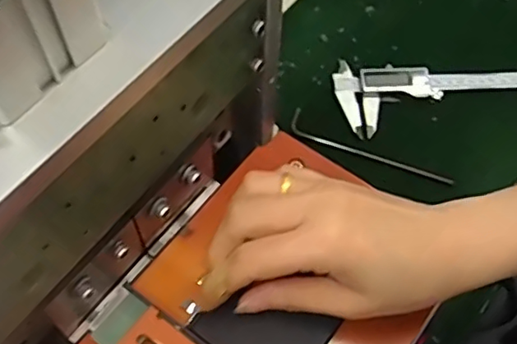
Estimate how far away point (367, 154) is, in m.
0.49
